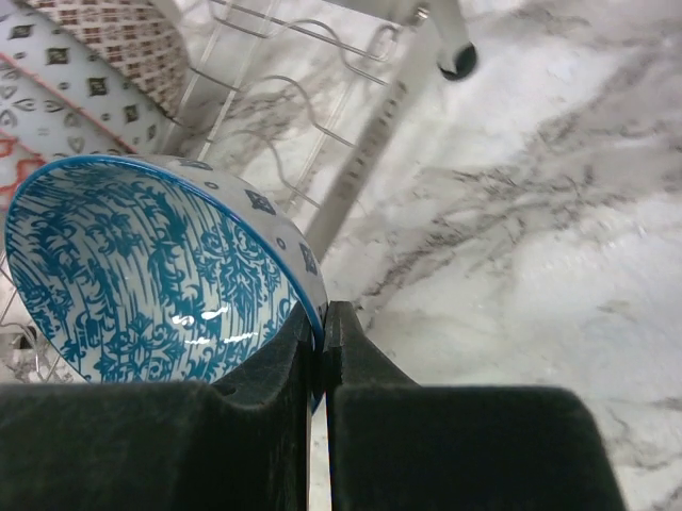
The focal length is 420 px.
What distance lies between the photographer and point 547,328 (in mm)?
224

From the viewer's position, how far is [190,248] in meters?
0.17

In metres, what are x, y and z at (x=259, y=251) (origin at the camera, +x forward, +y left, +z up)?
(0.160, 0.032, 0.002)

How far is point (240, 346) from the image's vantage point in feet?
0.57

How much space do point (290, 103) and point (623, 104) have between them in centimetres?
21.2

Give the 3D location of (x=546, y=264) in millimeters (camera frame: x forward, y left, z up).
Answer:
(227, -111, -4)

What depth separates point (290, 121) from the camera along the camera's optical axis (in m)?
0.31

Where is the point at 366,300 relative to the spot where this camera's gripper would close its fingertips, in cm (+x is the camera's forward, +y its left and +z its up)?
(12.1, -2.2, -1.0)

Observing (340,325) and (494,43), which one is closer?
(340,325)

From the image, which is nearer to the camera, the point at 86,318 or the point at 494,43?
the point at 86,318

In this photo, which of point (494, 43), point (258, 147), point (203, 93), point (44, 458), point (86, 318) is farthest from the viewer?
point (203, 93)

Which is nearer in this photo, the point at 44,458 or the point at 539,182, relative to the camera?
the point at 44,458

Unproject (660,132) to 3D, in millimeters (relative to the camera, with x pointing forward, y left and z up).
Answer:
(211, -161, 64)

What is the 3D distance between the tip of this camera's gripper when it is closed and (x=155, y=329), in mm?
78

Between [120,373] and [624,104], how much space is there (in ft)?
0.90

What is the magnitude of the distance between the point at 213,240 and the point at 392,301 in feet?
0.43

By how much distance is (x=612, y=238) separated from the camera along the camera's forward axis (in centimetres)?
21.5

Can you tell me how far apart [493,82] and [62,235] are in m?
0.24

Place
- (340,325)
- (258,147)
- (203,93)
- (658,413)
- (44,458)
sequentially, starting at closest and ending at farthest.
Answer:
(44,458), (340,325), (658,413), (258,147), (203,93)

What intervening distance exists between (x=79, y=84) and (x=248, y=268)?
0.17m

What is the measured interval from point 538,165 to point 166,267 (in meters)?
0.20

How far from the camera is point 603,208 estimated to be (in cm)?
21.8

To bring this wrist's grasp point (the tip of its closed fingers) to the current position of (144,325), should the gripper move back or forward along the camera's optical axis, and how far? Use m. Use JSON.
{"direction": "forward", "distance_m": 0.026}

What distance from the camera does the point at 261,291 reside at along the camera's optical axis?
16.7 centimetres

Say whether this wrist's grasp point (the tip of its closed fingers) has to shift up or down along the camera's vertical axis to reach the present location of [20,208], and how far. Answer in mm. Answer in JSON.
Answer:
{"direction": "up", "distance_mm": 34}

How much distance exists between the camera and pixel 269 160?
0.31 m

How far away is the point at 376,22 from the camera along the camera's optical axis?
28.7cm
